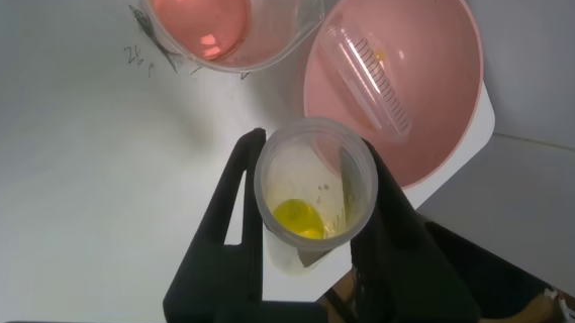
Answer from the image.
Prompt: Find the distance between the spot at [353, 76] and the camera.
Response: 26.9 centimetres

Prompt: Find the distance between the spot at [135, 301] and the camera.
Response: 26.8 centimetres

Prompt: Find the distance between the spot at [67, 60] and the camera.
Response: 20.6 centimetres

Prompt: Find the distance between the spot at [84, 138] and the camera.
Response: 22.2 centimetres

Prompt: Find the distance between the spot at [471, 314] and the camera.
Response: 6.4 centimetres

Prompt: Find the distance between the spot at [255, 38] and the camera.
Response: 24.8 centimetres

